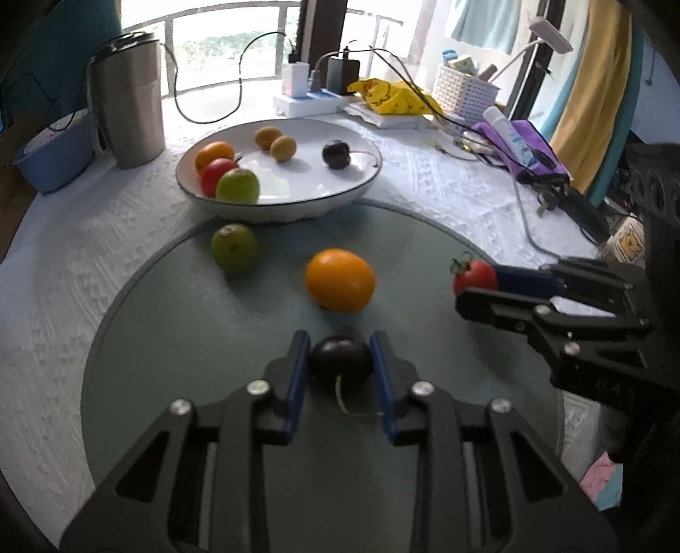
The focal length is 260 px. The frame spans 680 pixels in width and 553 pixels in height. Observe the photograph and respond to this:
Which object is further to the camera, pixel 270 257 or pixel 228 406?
pixel 270 257

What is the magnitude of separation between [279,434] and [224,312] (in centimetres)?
8.7

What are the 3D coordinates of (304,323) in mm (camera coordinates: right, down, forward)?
(-18, 26, 138)

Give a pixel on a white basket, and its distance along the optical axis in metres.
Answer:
(463,91), 0.328 metres

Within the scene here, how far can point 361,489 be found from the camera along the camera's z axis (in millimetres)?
88

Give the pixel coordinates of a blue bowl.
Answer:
(55, 157)

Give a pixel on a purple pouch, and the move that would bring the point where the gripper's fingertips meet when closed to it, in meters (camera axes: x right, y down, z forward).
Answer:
(526, 130), offset (0.391, -0.332, 0.240)

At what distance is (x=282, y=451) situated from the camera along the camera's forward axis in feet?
0.31

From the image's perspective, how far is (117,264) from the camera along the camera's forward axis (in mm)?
142

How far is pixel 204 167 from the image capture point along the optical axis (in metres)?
0.18

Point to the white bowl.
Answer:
[366, 180]

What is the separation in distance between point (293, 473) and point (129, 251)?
18.5 cm

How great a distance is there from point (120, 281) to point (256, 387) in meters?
0.14

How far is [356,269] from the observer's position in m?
0.13

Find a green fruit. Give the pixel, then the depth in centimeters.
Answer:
(235, 248), 13.5 centimeters

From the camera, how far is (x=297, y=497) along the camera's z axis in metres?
0.08

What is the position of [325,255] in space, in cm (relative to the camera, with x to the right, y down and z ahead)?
(-0.7, -1.0, 13.2)

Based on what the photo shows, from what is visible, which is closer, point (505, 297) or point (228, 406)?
point (228, 406)

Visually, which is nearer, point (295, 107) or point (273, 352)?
point (273, 352)

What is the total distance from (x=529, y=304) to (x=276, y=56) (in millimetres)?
2060

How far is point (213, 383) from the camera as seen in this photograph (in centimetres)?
11.0

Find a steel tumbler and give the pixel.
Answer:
(128, 97)

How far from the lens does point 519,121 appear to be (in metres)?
0.38
